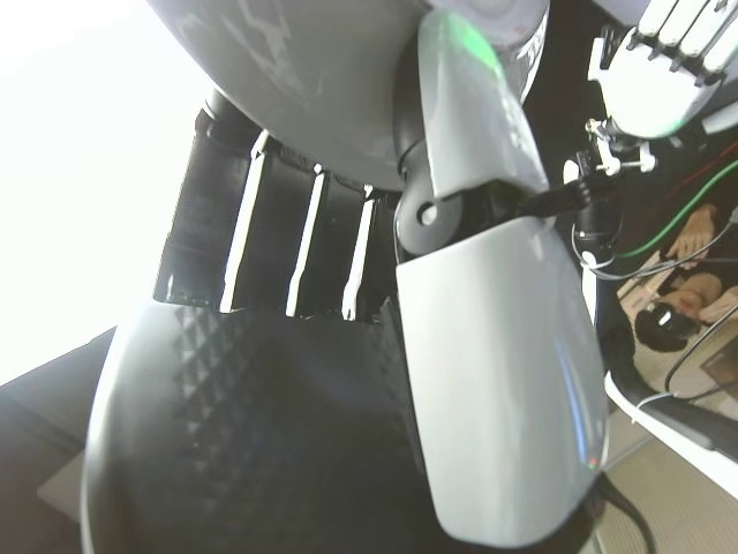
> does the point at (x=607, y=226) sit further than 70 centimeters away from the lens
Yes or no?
No.
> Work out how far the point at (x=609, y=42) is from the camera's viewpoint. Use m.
0.43 meters.
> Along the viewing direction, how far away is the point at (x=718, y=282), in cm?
123 centimeters.
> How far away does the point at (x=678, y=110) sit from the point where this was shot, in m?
0.35 meters.
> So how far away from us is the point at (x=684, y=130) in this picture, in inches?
15 inches.
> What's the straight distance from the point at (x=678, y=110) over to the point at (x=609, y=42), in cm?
14 centimeters.
